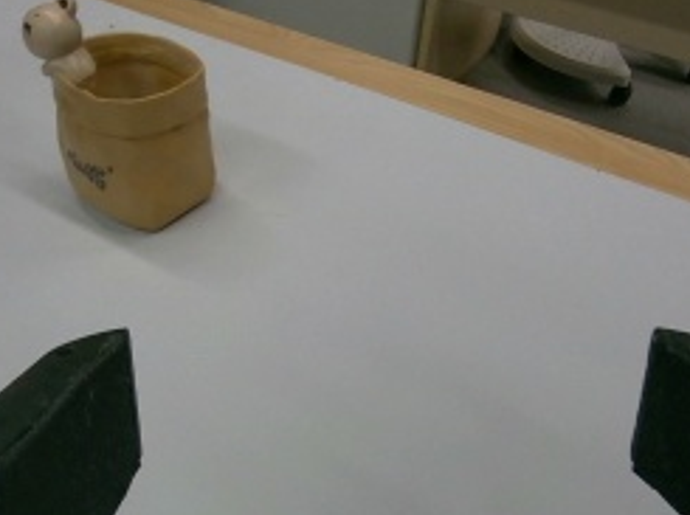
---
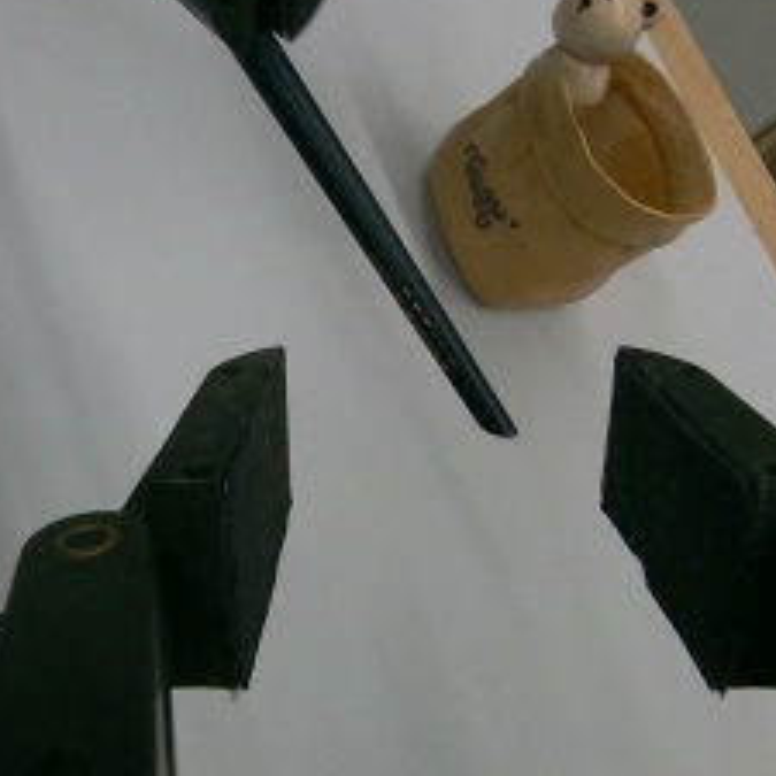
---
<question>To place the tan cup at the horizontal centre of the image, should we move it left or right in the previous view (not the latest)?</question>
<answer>Right.</answer>
